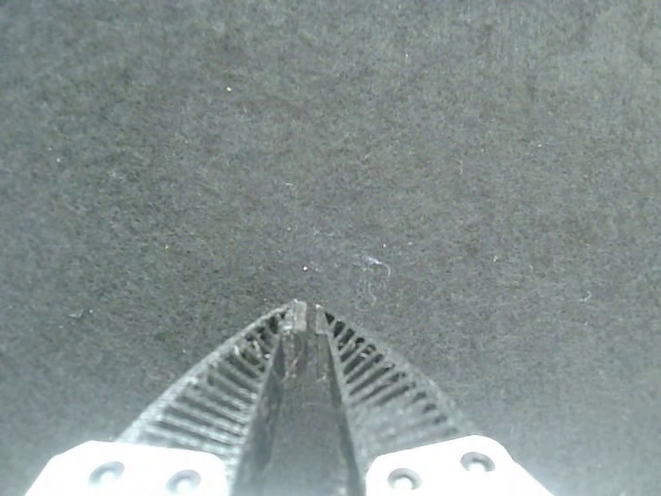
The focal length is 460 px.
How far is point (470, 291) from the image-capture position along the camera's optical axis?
138mm

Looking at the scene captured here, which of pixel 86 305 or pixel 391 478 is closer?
pixel 391 478

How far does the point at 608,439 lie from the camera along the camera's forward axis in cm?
13.3

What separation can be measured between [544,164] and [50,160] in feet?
0.493

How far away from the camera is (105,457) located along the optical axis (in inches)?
2.83

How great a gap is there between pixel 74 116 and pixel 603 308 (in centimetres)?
16.9

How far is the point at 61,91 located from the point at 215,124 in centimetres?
4.9

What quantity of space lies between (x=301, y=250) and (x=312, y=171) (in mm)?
25

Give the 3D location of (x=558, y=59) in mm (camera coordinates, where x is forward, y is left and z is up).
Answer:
(147, -68, 59)

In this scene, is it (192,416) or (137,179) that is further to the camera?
(137,179)

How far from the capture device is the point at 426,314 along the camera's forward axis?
0.137 meters

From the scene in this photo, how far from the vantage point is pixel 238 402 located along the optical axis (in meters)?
0.090

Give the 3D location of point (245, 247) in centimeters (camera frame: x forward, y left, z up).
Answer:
(13.9, 2.9, 0.0)

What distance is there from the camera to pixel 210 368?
0.097m

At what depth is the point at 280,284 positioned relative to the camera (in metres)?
0.138

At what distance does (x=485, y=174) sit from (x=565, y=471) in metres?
0.089

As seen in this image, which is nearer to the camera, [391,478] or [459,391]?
[391,478]

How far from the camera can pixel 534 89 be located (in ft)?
0.479

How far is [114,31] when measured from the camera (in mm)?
146

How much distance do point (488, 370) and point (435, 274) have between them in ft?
0.103

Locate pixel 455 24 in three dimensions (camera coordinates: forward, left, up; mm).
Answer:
(148, -36, 71)
